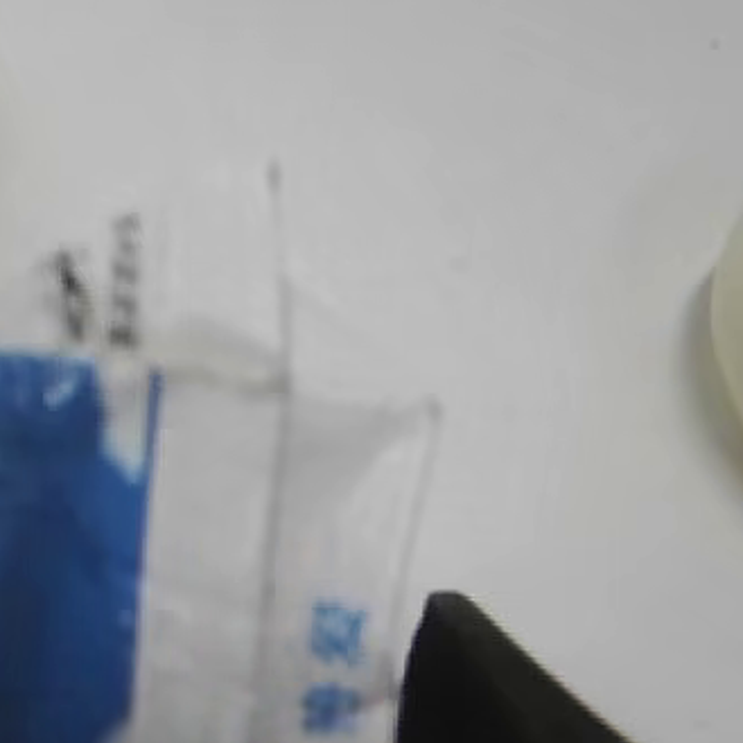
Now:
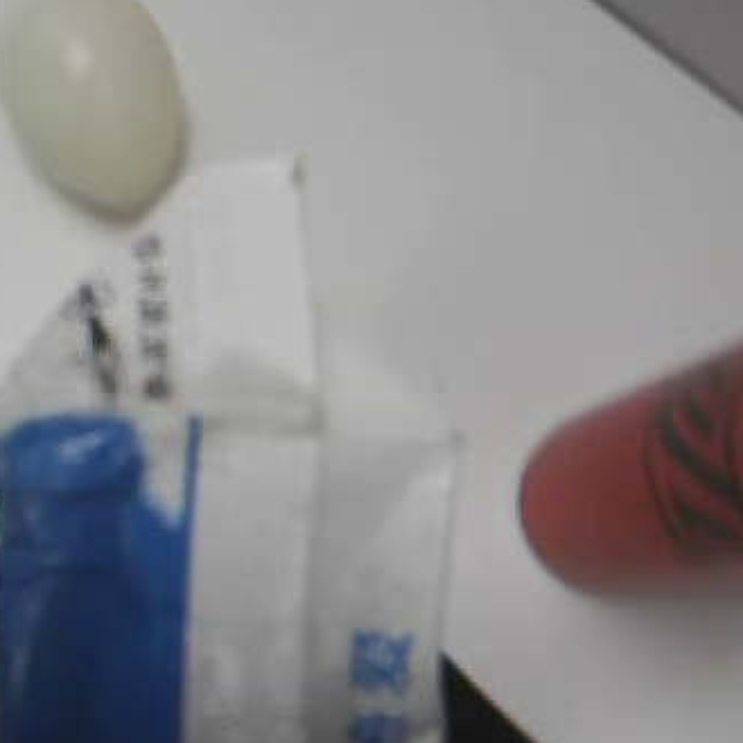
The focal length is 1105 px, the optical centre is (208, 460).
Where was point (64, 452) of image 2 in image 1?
moved
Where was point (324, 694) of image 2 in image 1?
moved
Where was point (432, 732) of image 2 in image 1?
on the gripper
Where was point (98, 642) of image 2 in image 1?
moved
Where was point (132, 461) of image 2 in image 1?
moved
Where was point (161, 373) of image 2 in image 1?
moved
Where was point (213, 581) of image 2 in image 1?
moved
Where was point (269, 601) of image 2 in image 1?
moved
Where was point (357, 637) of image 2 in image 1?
moved
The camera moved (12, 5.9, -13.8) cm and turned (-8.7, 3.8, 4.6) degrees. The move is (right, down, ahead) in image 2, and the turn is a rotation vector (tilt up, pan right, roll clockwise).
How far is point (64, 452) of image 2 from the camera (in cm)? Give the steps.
Same point in image 1: it moved, so can't triangulate
Depth ≈ 7.1 cm
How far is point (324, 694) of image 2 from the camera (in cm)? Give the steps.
Same point in image 1: it moved, so can't triangulate
Depth ≈ 7.5 cm
